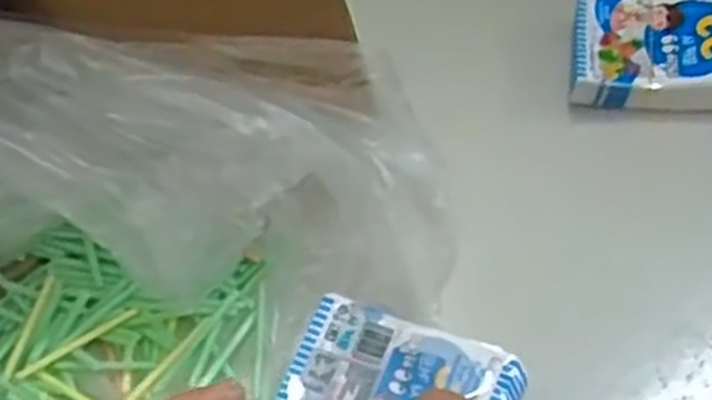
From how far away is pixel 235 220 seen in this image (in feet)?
1.43

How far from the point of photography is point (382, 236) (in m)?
0.47

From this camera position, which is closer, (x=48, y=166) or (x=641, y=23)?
(x=48, y=166)

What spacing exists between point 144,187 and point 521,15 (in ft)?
1.10

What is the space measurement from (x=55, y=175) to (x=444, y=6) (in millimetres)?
368

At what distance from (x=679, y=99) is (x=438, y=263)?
0.16 metres

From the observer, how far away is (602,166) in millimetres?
563

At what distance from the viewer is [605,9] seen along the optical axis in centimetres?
54.6

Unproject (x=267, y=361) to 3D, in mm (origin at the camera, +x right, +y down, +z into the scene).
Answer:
(-43, 81, 485)

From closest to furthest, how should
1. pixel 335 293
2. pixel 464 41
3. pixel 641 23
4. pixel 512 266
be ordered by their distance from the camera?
pixel 335 293 < pixel 641 23 < pixel 512 266 < pixel 464 41

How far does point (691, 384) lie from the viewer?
0.44 metres

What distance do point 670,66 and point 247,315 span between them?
0.875 feet

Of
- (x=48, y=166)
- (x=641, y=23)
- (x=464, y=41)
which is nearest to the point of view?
(x=48, y=166)

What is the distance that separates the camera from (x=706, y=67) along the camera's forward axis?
1.668ft

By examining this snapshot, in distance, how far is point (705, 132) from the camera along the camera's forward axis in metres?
0.52

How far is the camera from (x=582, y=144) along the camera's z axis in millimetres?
567

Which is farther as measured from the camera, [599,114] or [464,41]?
[464,41]

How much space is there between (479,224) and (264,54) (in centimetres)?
24.2

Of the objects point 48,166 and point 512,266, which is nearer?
point 48,166

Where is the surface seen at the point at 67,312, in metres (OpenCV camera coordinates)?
(-0.142, 0.057, 0.502)

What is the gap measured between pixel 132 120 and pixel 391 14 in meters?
0.36

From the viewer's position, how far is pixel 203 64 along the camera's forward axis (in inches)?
18.28

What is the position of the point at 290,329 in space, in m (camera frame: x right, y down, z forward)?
(-0.032, 0.065, 0.486)
